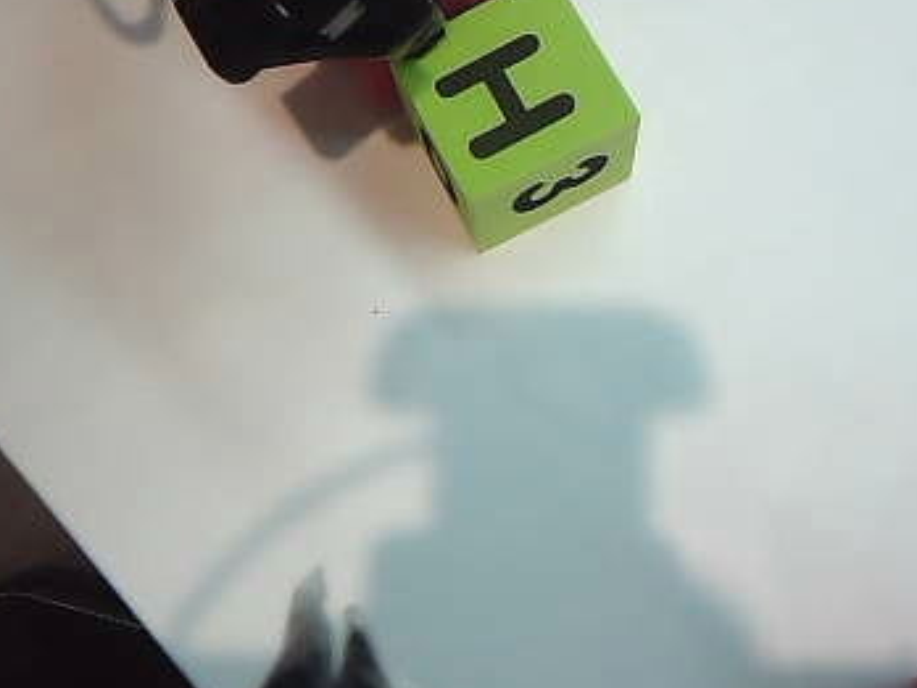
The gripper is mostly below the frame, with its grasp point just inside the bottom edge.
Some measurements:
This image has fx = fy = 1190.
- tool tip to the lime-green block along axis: 219 millimetres
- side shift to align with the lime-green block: right by 24 millimetres
